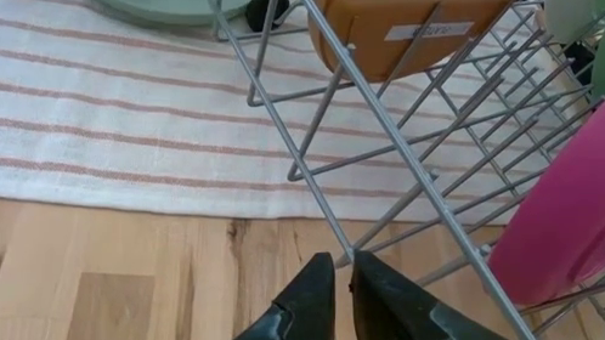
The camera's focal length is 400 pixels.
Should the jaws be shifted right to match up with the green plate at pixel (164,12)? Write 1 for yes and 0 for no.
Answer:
0
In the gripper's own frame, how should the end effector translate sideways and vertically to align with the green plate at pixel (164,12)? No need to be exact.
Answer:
Left 0.14 m, up 0.09 m
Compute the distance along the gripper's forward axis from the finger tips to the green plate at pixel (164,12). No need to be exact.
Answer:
Around 0.30 m
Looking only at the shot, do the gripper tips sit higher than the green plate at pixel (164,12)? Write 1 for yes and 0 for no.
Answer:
0
